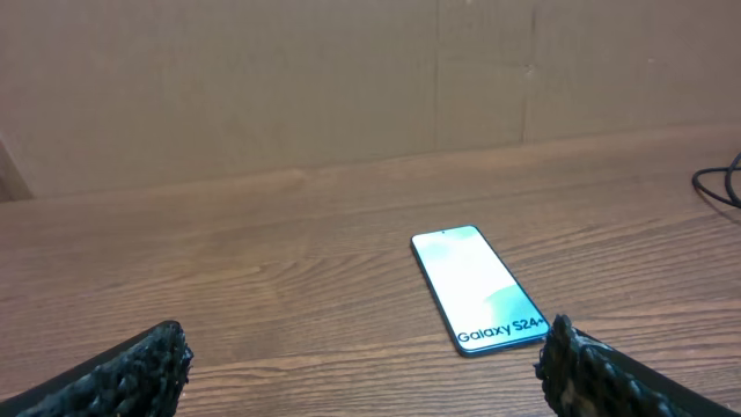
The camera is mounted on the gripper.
Along the approach vector, what's the offset from the TCP to the phone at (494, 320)? Roughly is fine.
Answer:
16 centimetres
Compared with the jaws, is the phone on the left or the right?
Answer:
Right
